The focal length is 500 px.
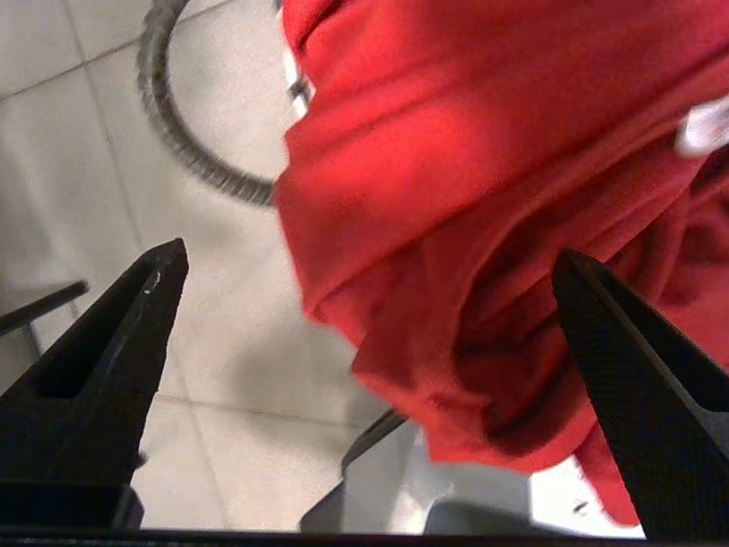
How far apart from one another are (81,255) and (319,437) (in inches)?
23.41

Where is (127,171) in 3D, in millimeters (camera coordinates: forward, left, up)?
(815, 401, 174)

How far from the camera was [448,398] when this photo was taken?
0.178 meters

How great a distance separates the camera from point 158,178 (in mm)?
788

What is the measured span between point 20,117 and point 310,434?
797 mm

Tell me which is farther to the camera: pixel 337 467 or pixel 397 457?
pixel 337 467

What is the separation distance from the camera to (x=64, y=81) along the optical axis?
0.814m

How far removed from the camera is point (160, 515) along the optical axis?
1.128 metres

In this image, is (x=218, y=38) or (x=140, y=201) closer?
(x=218, y=38)

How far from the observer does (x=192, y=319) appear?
0.858 metres

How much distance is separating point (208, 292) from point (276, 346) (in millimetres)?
152

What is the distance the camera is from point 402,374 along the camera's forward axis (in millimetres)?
175

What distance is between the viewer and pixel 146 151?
782 mm

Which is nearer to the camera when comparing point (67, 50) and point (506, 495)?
point (506, 495)

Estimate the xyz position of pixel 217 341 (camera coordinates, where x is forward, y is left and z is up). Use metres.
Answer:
(0.843, 0.255, -0.117)

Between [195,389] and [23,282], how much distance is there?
0.531 meters

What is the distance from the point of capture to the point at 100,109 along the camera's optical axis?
79.7cm
